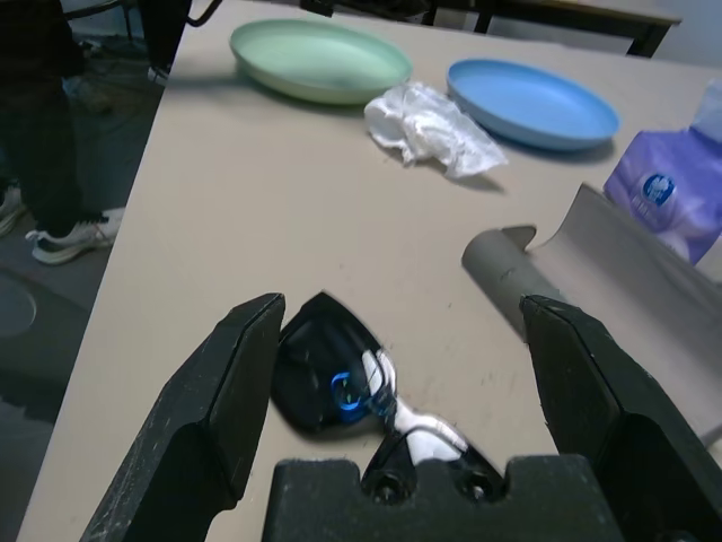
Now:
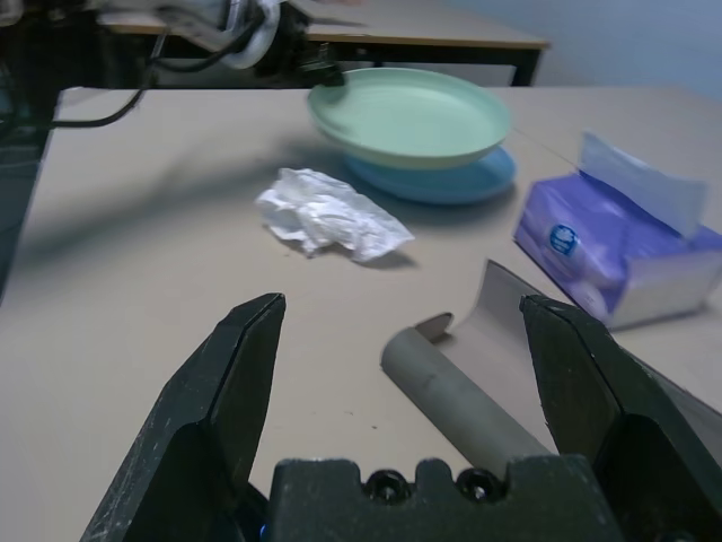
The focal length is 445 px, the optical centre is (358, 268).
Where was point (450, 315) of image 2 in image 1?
[535, 231]
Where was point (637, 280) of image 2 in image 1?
out of view
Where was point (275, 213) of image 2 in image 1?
[381, 121]
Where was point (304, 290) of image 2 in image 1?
[398, 190]
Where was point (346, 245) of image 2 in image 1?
[443, 160]
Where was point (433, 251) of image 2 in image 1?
[522, 184]
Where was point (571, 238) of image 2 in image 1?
[667, 188]
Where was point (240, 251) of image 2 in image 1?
[345, 149]
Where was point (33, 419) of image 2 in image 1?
[171, 235]
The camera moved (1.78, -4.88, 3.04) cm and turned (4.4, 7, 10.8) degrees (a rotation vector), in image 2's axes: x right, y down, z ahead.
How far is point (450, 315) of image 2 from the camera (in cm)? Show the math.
Match in image 1: (535, 231)
Lens distortion: small
With the camera's turn undone = (535, 231) rotated by (-4.4, -7, -10.8) degrees = (468, 240)
Parallax in y = 240 - 315 = -75 px
Pixels from centre = 240 - 268 = -28 px
Depth = (focal length · move down - pixels from centre · move ahead) / parallax = (445 · (-4.88) - (-28) · 3.04) / (-75) = (-2171.6 - (-85.12)) / (-75) = -2086.48 / (-75) = 27.8 cm
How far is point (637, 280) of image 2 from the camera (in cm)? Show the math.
Match in image 1: out of view, so can't triangulate
Depth by eye ≈ 29.2 cm
